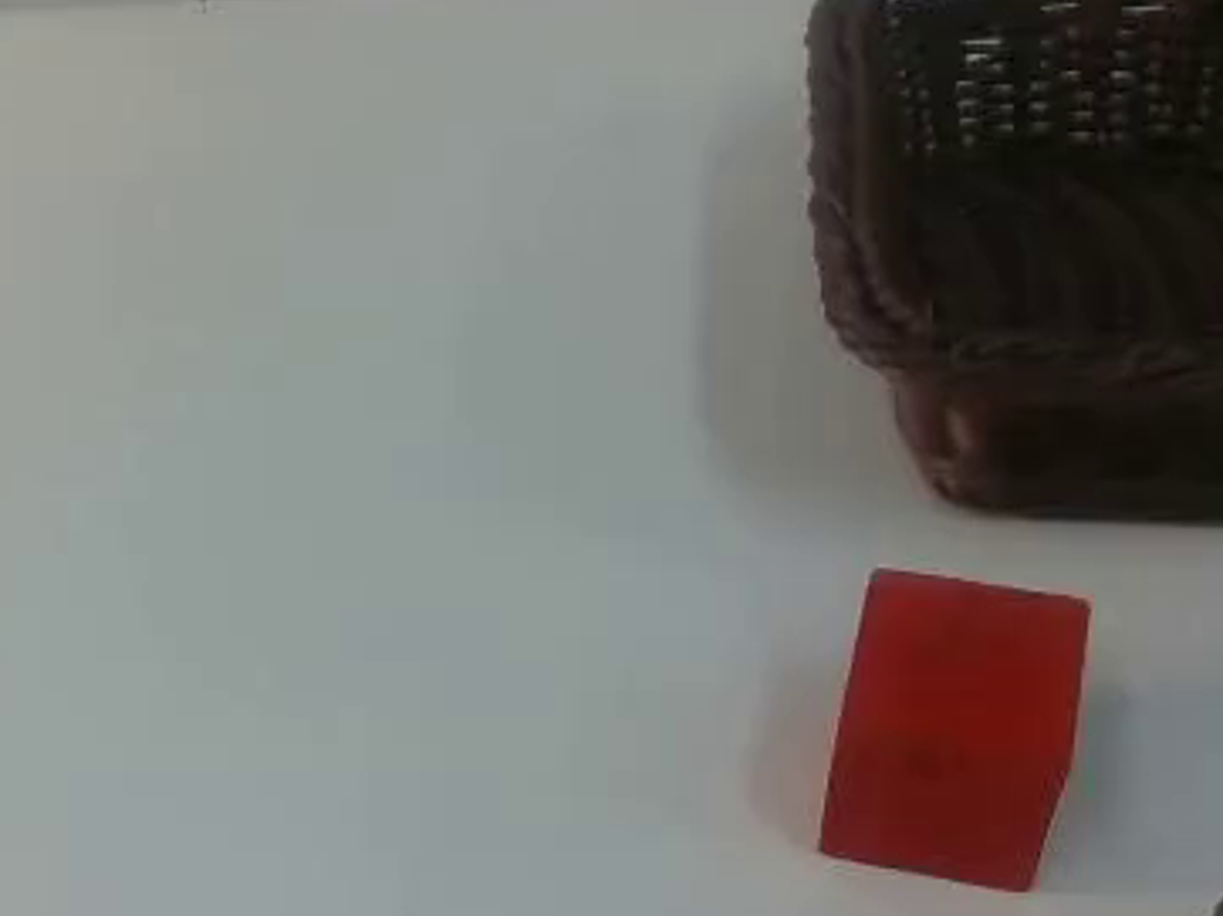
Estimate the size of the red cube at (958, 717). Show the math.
True size ≈ 6.7 cm
Edges: (932, 872), (981, 582)
Size in the image = √((981 − 932)² + (872 − 582)²) = 294 px
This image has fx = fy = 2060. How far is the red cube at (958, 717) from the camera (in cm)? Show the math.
Depth = focal length × true size ÷ size in the image = 2060 × 6.7 ÷ 294 = 46.9 cm
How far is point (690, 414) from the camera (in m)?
0.591
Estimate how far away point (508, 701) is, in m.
0.525
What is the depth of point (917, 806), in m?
0.465
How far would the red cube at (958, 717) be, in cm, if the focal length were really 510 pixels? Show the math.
Depth = focal length × true size ÷ size in the image = 510 × 6.7 ÷ 294 = 11.6 cm
